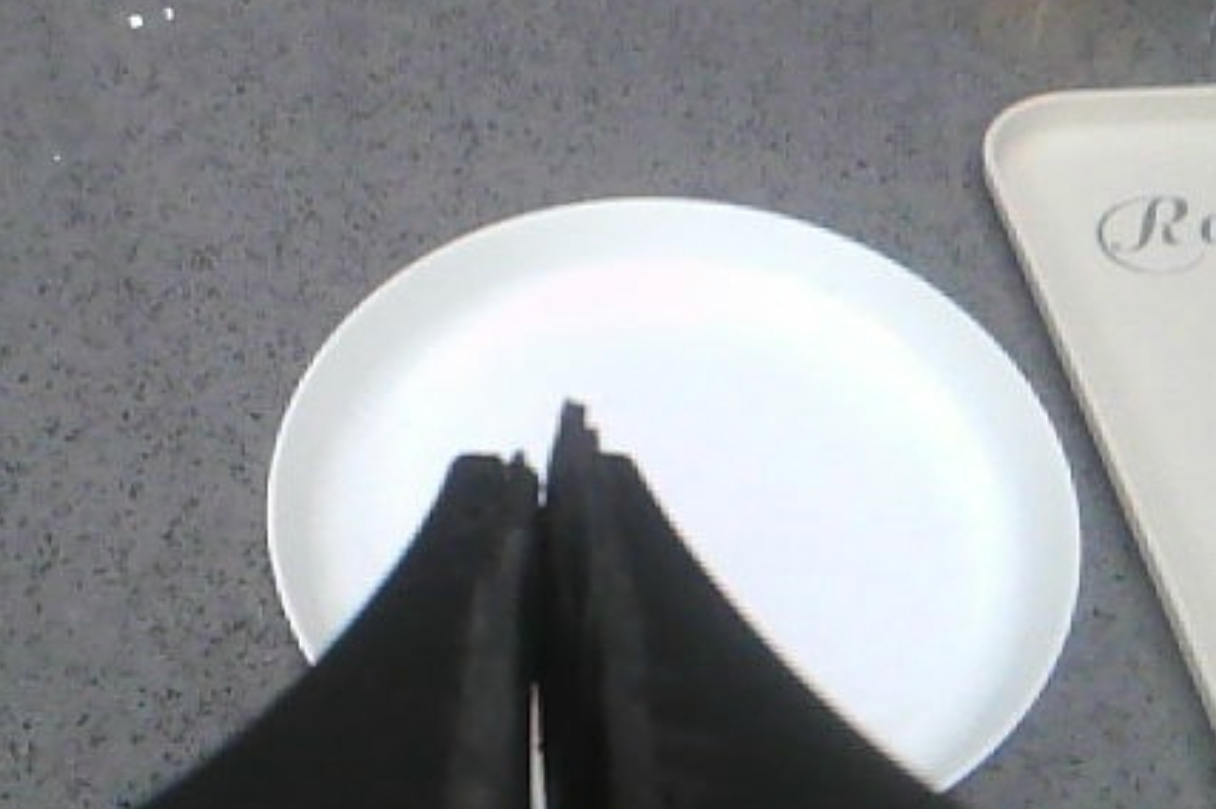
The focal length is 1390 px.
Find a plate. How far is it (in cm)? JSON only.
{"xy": [847, 451], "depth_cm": 35.7}
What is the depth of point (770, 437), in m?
0.361
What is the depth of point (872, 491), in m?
0.348
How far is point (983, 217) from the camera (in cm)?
42.0
